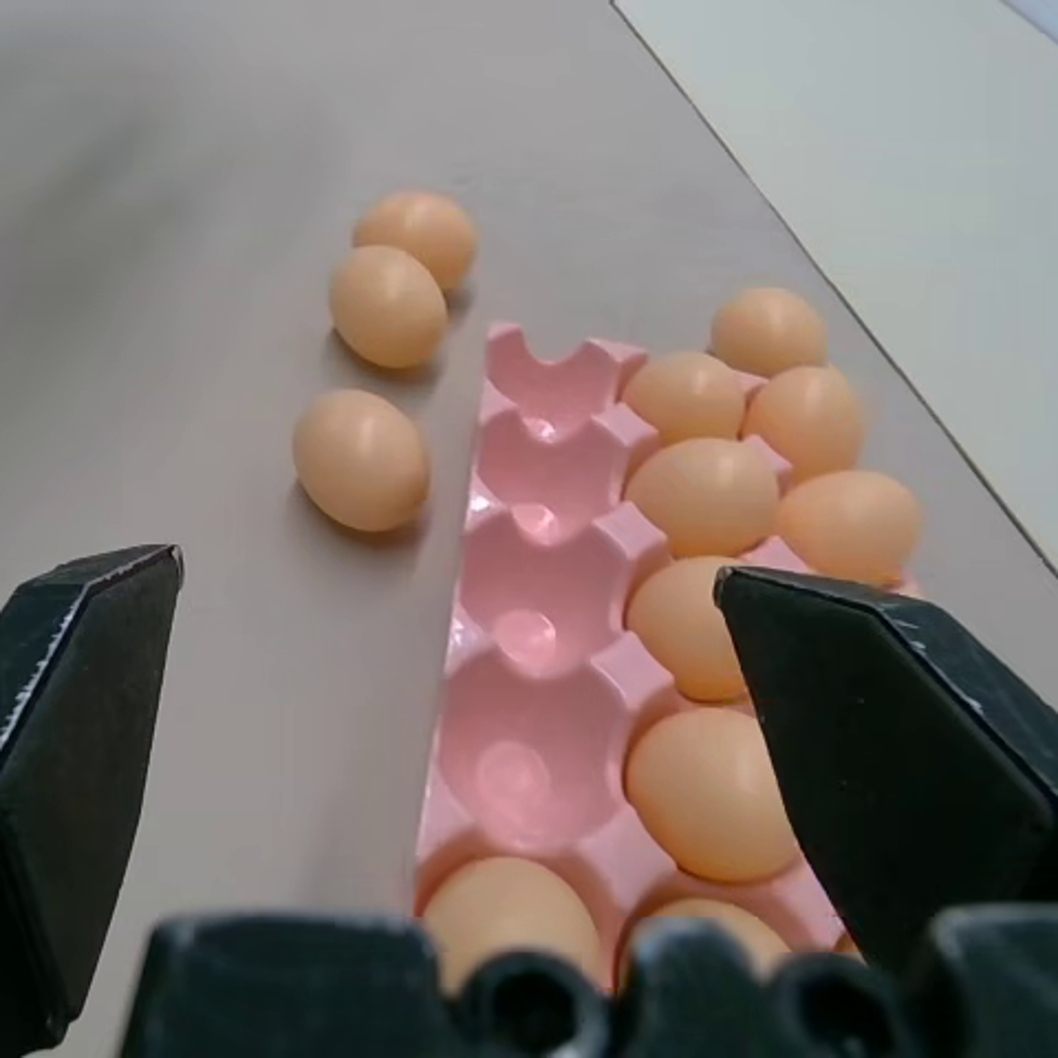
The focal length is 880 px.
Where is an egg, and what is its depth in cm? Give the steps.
Location: (702, 783)
Edges: (677, 716), (733, 883)
Apparent size = √((733 - 677)² + (883 - 716)²) = 176 px
Real size ≈ 3.8 cm
Depth = focal length · real size / apparent size = 880 · 3.8 / 176 = 19.0 cm
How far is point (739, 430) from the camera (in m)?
0.286
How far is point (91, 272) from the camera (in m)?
0.329
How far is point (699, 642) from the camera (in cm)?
21.8
